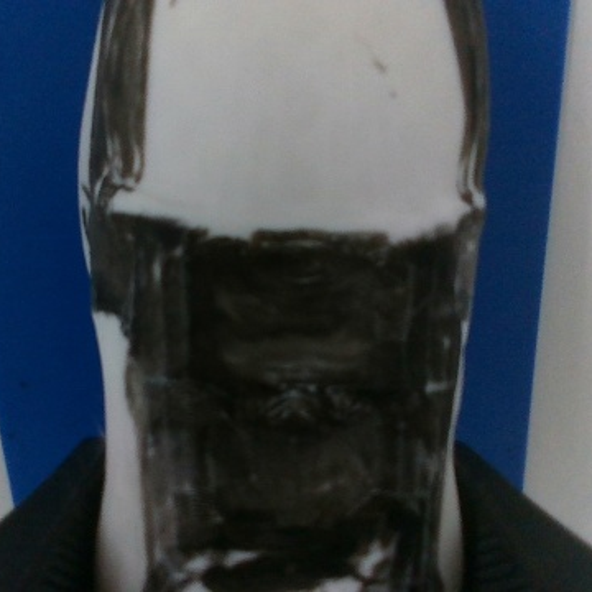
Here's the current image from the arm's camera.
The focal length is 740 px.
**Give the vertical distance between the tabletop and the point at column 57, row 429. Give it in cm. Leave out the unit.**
0.0

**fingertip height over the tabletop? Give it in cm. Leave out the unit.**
1.7

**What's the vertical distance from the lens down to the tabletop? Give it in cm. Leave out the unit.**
11.9

